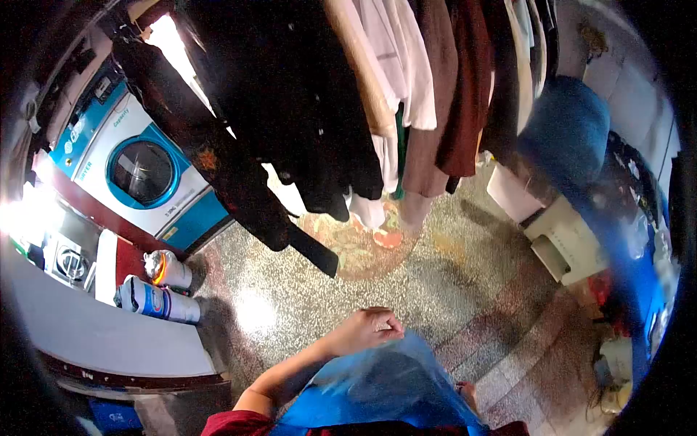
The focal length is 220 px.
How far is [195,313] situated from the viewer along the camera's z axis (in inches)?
58.62

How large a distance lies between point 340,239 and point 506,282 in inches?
50.50

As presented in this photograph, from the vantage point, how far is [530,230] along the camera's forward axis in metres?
1.271

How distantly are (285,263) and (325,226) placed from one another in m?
0.426

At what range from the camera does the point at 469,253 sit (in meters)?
1.385

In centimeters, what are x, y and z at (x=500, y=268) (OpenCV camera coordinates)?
(109.8, 42.7, 128.1)

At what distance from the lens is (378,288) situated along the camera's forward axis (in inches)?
56.00

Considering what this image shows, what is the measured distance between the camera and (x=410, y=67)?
13.93 inches

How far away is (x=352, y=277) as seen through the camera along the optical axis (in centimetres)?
149.1

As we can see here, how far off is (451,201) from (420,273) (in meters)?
0.620

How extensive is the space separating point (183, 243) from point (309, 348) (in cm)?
198.6

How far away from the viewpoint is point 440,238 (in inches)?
58.07

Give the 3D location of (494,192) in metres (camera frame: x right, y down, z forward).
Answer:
(1.169, -0.134, 1.487)

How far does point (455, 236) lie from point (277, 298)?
4.498 ft

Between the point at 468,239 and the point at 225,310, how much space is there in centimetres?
200.7

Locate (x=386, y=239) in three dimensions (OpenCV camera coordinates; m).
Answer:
(0.285, 0.219, 1.566)

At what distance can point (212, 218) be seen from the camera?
192.9cm

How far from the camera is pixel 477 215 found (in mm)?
1521
